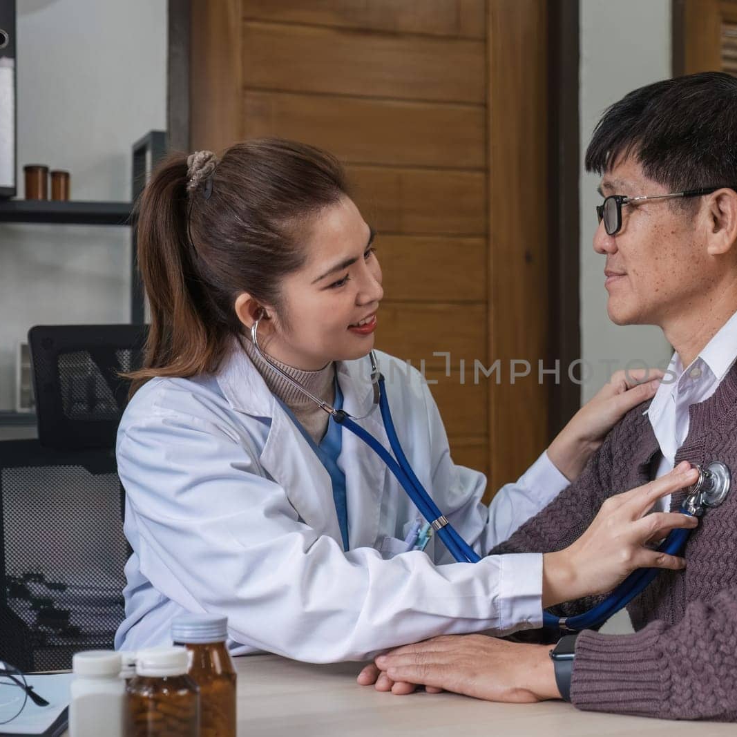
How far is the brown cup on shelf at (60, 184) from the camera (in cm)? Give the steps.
Edge pixels: (60, 169), (60, 201)
Real span: about 6.7 cm
Apparent span = 201 - 169 = 32 px
Focal length: about 1090 px
Depth = focal length * real span / apparent span = 1090 * 6.7 / 32 = 228.2 cm
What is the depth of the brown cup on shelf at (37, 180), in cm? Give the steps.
Edge pixels: (36, 164), (36, 200)
Real span: about 7.7 cm
Apparent span = 200 - 164 = 36 px
Depth = focal length * real span / apparent span = 1090 * 7.7 / 36 = 233.1 cm
